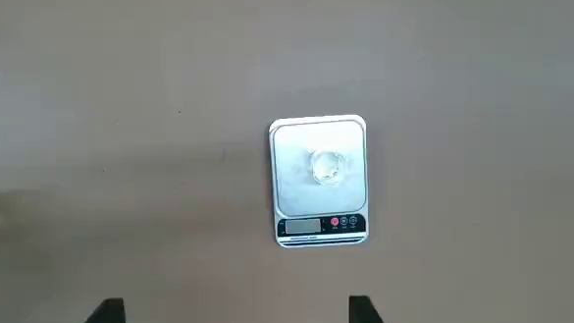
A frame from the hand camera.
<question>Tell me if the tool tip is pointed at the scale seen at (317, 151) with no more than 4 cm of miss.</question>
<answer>No.</answer>
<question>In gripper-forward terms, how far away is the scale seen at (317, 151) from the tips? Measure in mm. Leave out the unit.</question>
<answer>418</answer>
